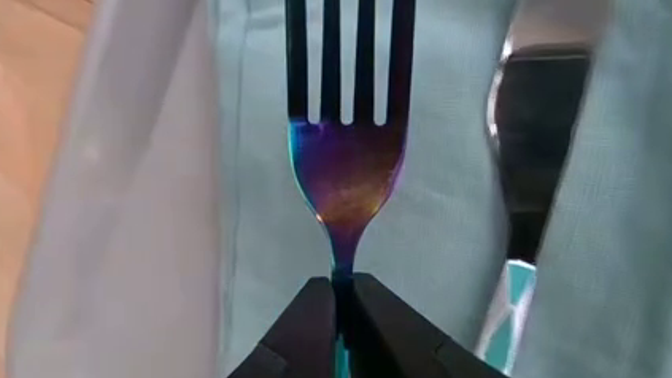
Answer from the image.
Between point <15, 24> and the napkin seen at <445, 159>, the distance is 0.18 metres.
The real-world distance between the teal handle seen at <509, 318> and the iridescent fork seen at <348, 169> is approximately 0.06 metres.
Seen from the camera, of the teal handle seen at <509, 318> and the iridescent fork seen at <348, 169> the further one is the teal handle.
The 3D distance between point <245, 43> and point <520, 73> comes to 0.07 metres.
